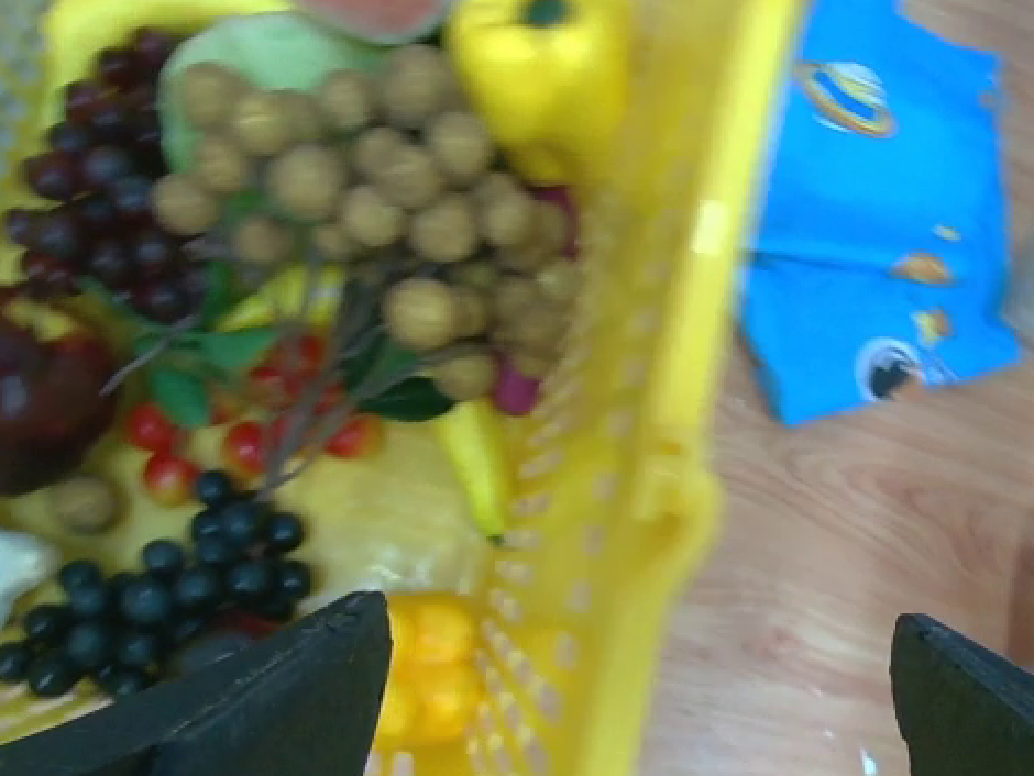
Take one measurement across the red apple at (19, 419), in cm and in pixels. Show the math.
Real span ≈ 6.8 cm
Opposite edges: (19, 324), (19, 493)
Apparent span = 493 - 324 = 169 px
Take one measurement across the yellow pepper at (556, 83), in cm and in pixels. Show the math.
Real span ≈ 6.1 cm
Opposite edges: (465, 83), (628, 83)
Apparent span = 628 - 465 = 163 px
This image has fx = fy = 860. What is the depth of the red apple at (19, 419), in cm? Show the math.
Depth = focal length × real span / apparent span = 860 × 6.8 / 169 = 34.6 cm
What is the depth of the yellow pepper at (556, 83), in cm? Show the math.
Depth = focal length × real span / apparent span = 860 × 6.1 / 163 = 32.2 cm
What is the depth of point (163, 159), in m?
0.352
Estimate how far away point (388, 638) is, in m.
0.152
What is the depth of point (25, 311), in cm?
33.3
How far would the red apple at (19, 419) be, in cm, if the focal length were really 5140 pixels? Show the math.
Depth = focal length × real span / apparent span = 5140 × 6.8 / 169 = 206.8 cm
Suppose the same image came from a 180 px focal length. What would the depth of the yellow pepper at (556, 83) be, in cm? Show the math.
Depth = focal length × real span / apparent span = 180 × 6.1 / 163 = 6.7 cm
